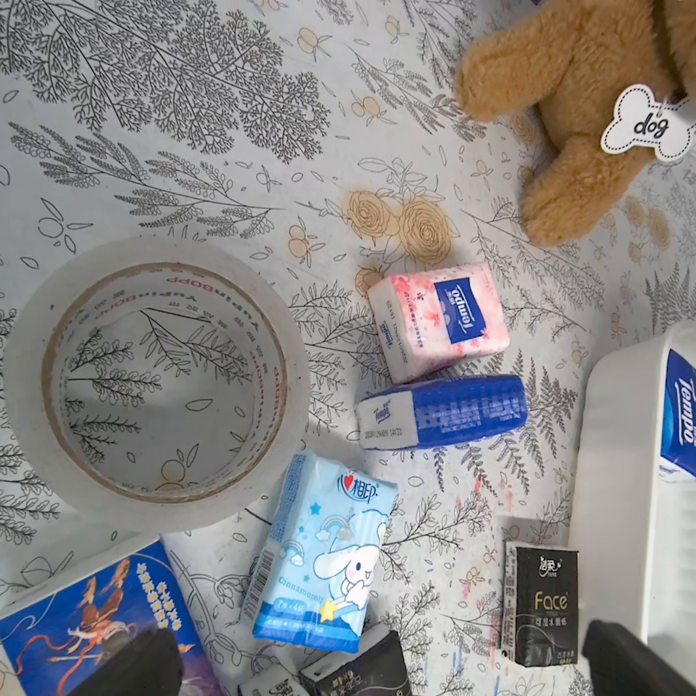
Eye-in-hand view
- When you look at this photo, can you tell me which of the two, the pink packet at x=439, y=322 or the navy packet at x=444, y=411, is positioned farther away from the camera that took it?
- The pink packet.
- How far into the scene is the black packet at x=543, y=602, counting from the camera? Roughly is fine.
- 257 mm.
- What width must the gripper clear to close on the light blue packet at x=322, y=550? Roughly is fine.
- 50 mm.
